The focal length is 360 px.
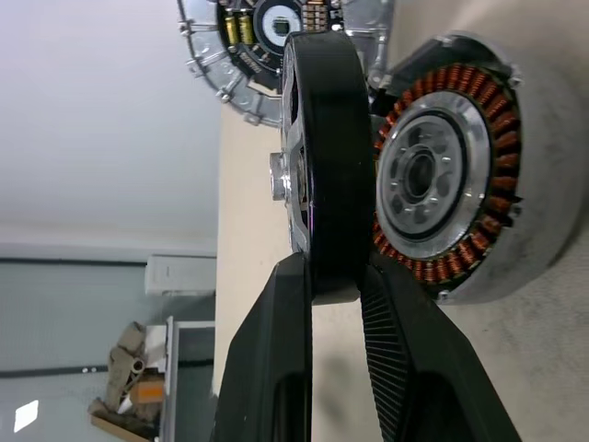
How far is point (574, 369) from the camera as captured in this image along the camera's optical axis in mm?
105

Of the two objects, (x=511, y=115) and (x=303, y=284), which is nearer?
(x=303, y=284)

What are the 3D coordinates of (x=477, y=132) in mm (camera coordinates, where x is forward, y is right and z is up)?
(112, 58, 28)

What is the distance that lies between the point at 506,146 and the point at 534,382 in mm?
77

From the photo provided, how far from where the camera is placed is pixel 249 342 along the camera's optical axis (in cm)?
6.6

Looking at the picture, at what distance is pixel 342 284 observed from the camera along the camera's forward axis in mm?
85

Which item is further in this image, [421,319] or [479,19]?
[479,19]

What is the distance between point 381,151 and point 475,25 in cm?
6.2

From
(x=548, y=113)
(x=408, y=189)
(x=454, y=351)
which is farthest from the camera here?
(x=408, y=189)

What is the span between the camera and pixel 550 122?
0.098 meters

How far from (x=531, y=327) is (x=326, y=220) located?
89 mm

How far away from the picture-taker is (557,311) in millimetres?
110

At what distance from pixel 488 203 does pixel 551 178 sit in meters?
0.017

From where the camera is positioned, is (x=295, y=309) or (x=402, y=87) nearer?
(x=295, y=309)

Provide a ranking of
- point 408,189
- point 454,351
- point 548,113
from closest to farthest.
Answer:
1. point 454,351
2. point 548,113
3. point 408,189

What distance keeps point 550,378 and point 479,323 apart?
0.028 meters

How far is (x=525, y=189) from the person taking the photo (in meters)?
0.097

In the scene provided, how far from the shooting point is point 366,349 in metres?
0.085

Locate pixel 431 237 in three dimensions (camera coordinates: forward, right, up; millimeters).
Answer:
(128, 50, -6)

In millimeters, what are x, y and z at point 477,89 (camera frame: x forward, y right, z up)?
(114, 59, 42)

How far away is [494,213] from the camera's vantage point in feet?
0.345

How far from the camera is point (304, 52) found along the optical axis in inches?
3.21

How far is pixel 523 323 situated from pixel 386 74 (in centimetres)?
10.9
